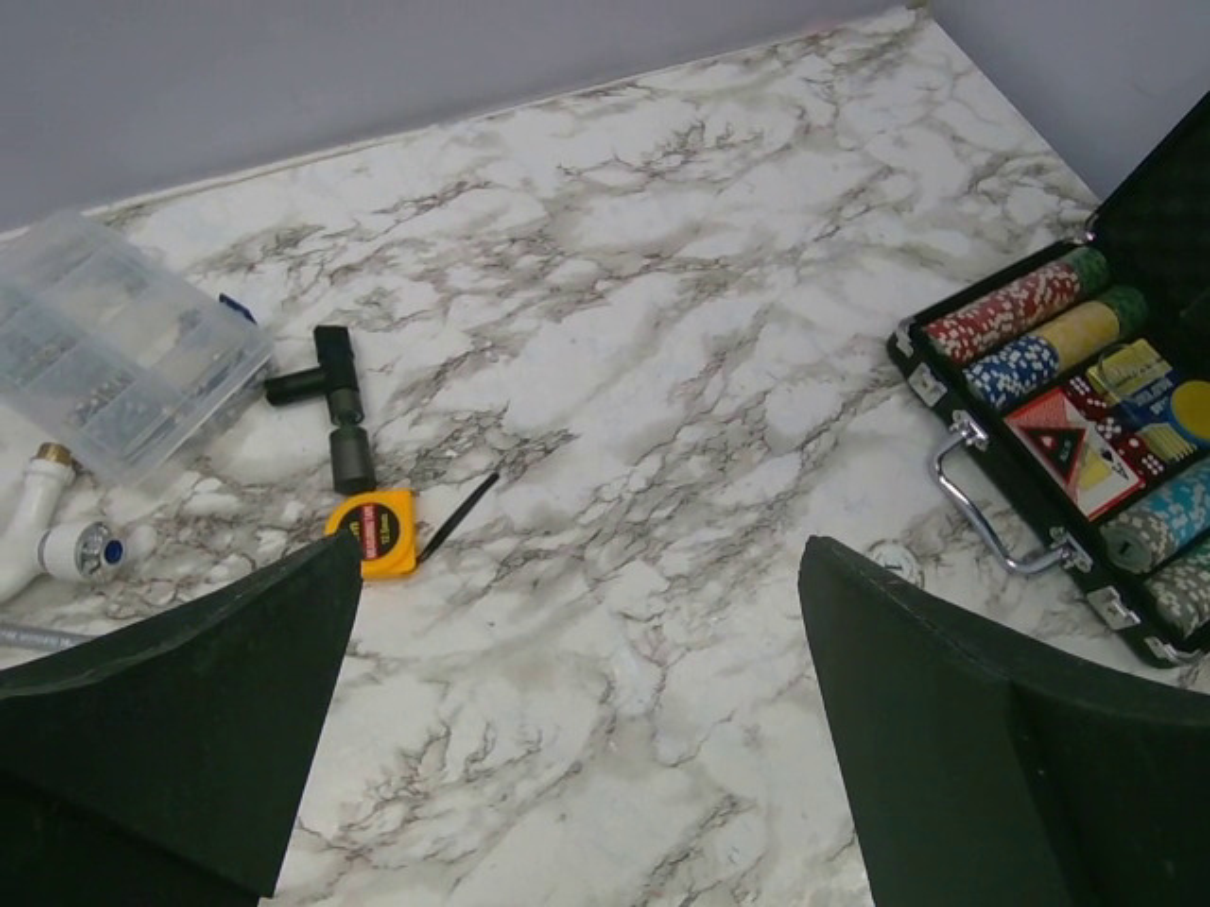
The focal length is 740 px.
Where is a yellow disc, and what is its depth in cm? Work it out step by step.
Pixel: (1082, 331)
Edges: (1068, 312), (1091, 354)
Span in pixels = √((1091 - 1068)² + (354 - 312)²) = 48 px
Real span ≈ 3.6 cm
Distance = focal length · real span / span in pixels = 740 · 3.6 / 48 = 55.5 cm
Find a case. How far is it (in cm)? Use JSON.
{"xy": [1148, 231], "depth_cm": 57.6}
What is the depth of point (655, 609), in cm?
49.0
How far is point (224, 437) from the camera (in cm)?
51.5
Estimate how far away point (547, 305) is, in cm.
58.5
